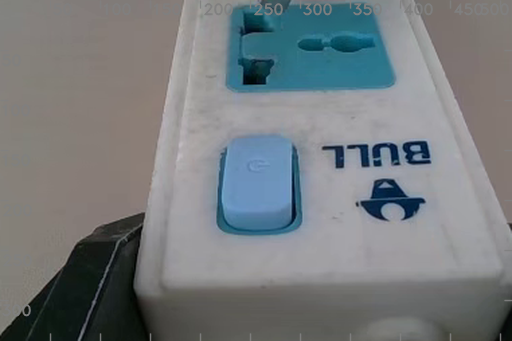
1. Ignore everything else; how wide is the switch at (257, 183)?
1.1 centimeters
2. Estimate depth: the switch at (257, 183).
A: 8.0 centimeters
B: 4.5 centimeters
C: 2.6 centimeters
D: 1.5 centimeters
A
